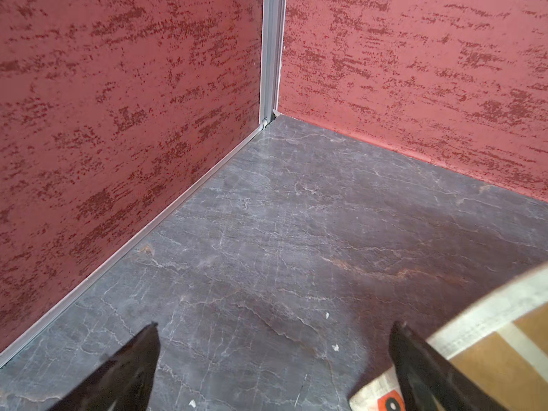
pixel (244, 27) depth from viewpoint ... 16 inches
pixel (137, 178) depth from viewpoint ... 12 inches
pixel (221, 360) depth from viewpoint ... 8 inches
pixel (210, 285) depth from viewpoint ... 10 inches
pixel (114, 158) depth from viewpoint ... 11 inches
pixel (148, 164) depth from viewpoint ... 13 inches
